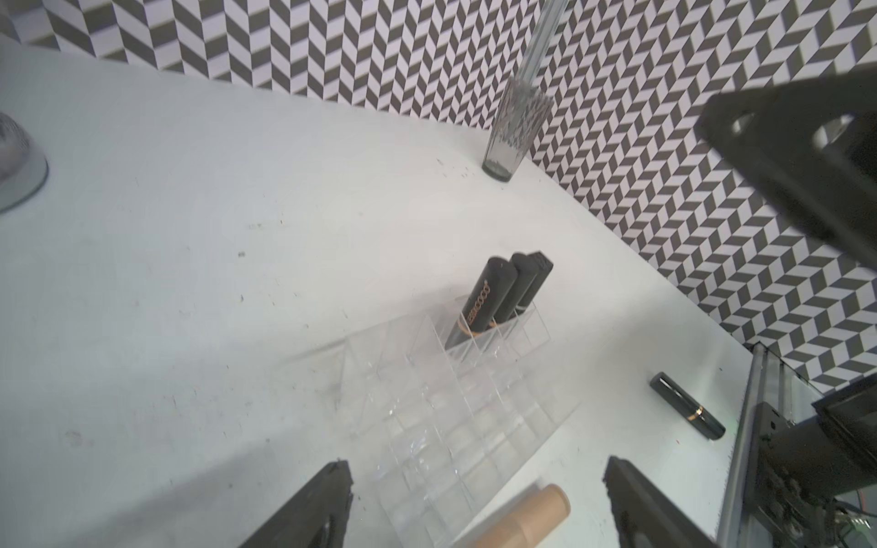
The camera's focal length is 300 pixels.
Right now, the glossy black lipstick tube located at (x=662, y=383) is 33.2 cm from the gripper tips.
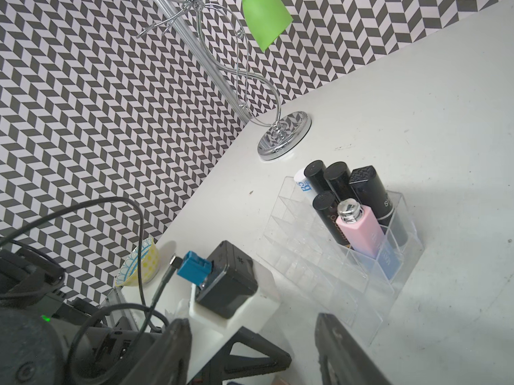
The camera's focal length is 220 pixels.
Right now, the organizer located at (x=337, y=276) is 17.9 cm from the gripper tips.
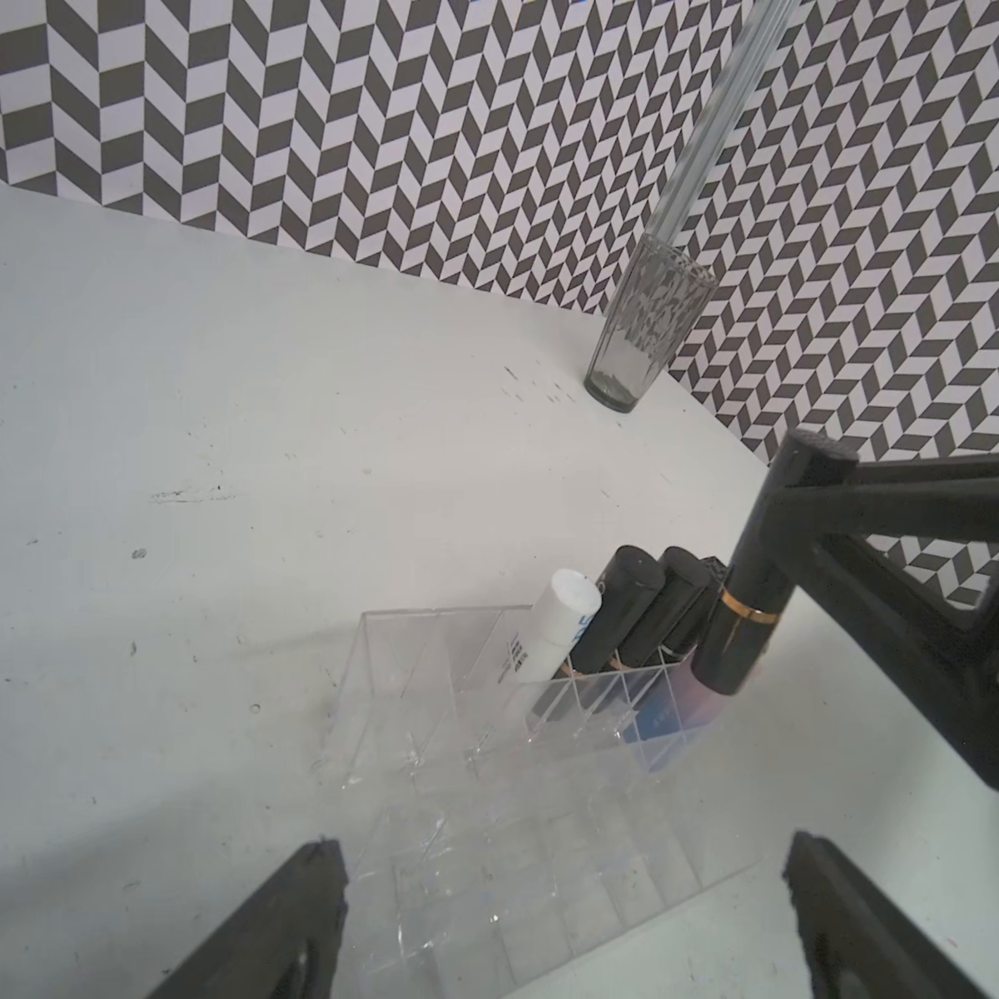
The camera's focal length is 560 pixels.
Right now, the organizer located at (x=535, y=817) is 14.9 cm from the gripper tips.
